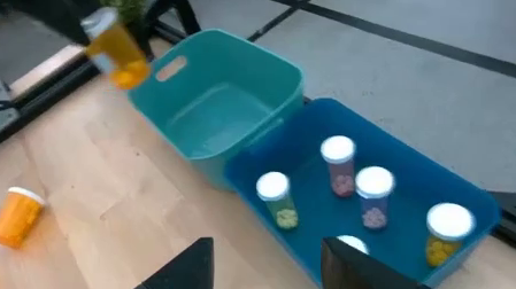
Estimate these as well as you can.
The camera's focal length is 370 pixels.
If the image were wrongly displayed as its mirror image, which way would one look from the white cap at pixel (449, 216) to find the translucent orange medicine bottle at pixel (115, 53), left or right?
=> right
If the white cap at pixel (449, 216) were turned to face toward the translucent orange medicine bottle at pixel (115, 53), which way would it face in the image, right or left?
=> left
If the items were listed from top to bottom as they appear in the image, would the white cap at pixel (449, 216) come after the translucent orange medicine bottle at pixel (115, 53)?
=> yes
